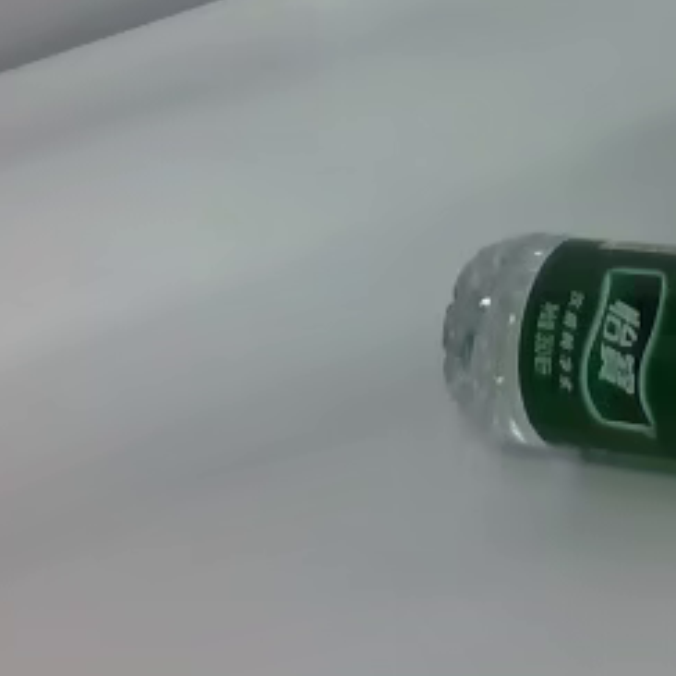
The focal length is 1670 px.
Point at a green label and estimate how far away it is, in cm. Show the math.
Location: (616, 319)
Endpoints: (611, 451), (633, 247)
Size in pixels = √((633 − 611)² + (451 − 247)²) = 205 px
True size ≈ 5.5 cm
Depth = focal length × true size / size in pixels = 1670 × 5.5 / 205 = 44.8 cm
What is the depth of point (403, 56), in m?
0.755
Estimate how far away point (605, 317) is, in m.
0.438
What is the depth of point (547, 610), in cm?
43.0
